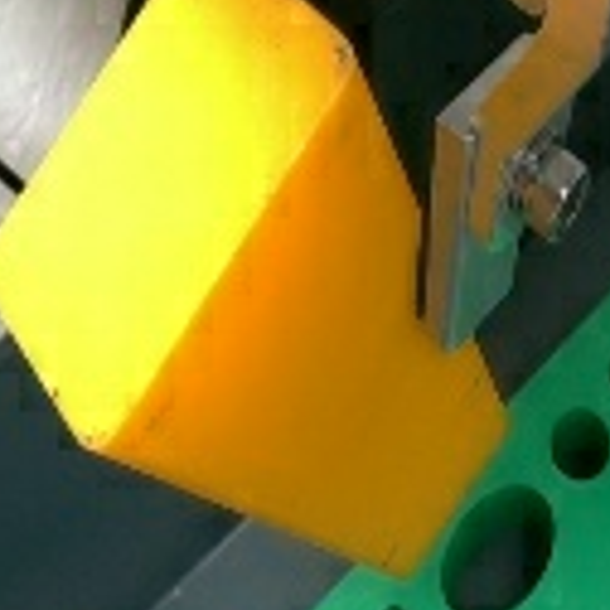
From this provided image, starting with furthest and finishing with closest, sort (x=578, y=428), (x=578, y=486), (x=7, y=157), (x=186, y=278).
(x=7, y=157), (x=578, y=428), (x=578, y=486), (x=186, y=278)

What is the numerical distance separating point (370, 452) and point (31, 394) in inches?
7.88

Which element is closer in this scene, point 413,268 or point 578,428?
point 413,268

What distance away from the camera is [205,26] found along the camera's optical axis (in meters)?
0.12

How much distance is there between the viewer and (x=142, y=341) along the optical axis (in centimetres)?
11.1

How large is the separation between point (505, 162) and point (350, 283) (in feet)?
0.11

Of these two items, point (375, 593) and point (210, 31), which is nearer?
point (210, 31)

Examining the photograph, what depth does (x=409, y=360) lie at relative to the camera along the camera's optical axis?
0.552ft

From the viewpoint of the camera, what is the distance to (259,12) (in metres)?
0.12

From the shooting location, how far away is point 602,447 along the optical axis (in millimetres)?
343

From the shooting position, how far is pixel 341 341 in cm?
14.2

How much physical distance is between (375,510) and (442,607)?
141mm

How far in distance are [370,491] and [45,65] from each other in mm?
261

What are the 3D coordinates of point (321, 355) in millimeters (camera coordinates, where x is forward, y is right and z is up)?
(139, 3, -7)

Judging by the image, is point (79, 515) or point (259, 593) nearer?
point (79, 515)

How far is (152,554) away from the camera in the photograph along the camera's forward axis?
1.293ft

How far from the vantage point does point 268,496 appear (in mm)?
153

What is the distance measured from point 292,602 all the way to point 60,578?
0.12 meters

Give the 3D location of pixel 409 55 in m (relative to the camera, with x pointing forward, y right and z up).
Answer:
(0.341, 0.047, 0.083)

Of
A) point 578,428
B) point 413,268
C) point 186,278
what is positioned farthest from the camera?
point 578,428

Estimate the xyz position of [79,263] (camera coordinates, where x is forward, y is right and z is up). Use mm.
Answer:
(118, -34, 5)

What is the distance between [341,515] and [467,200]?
8.0cm

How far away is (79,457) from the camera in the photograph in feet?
1.15
